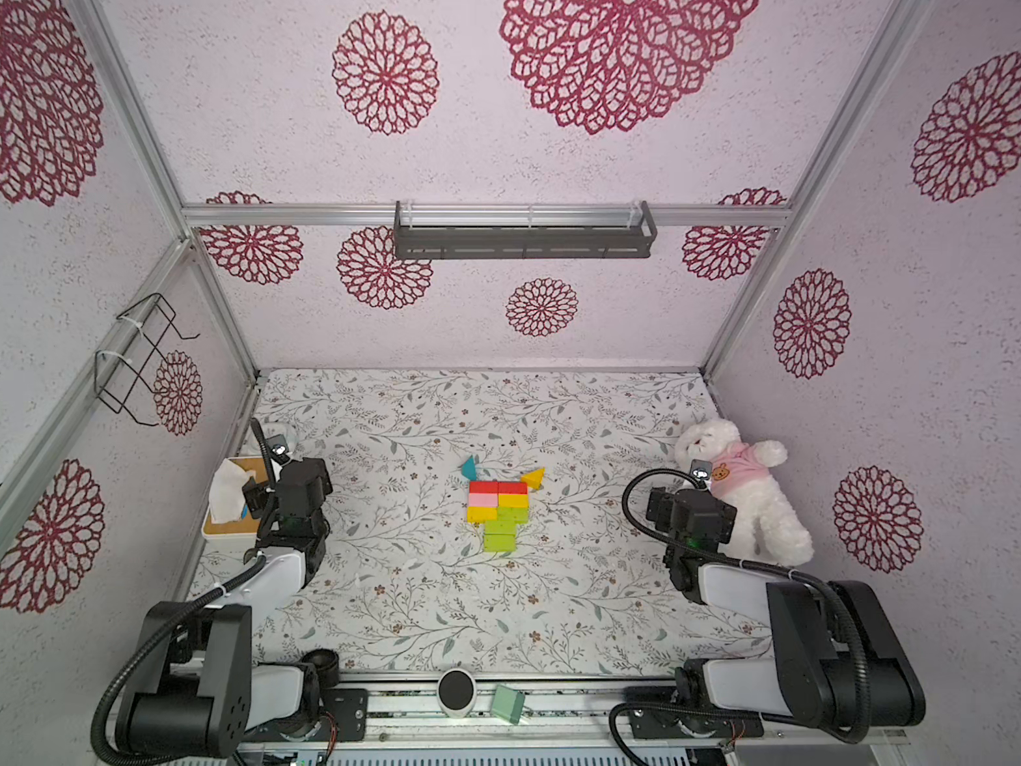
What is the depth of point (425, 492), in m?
1.015
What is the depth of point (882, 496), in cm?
78.2
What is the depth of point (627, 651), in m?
0.819
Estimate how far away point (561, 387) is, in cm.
120.9
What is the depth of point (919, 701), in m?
0.423
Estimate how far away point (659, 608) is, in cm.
86.6
